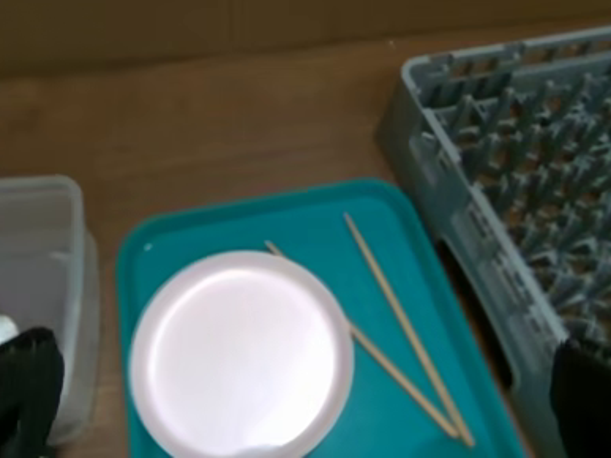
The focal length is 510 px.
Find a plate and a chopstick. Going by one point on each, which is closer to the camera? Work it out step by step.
Plate: at (242, 345), depth ≈ 45.4 cm
Chopstick: at (359, 237), depth ≈ 53.3 cm
Comparison: 45.4 < 53.3
Closer: plate
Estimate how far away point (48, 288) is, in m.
0.47
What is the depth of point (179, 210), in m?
0.51
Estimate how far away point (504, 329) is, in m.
0.45
